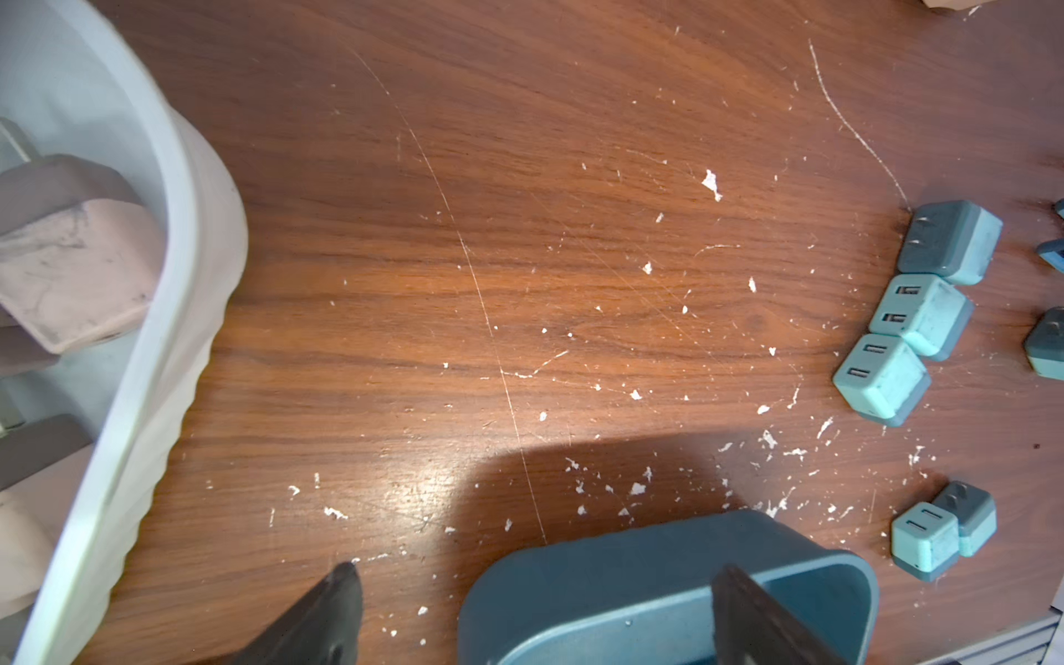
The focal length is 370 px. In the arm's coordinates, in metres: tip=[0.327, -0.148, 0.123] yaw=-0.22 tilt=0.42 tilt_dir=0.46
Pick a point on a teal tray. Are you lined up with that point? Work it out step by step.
Teal tray: pixel (633, 581)
Going straight down, the gripper lands at: (467, 416)
Gap right in the image ≈ 0.068 m
Gap up in the image ≈ -0.068 m
Image right, in the arm's axes = (cos(yaw), sin(yaw)) = (cos(-0.22), sin(-0.22)) = (0.976, -0.218)
Image up, in the arm's axes = (-sin(yaw), cos(yaw)) = (0.218, 0.976)
Move = gap right × image right + gap up × image up = 0.068 × (0.976, -0.218) + (-0.068) × (0.218, 0.976) = (0.052, -0.081) m
New position = tip + move = (0.327, -0.148) + (0.052, -0.081) = (0.379, -0.229) m
Length of the move = √(0.052² + (-0.081)²) = 0.096 m
Lined up (within 0.02 m)? 0.096 ≥ 0.02, so no
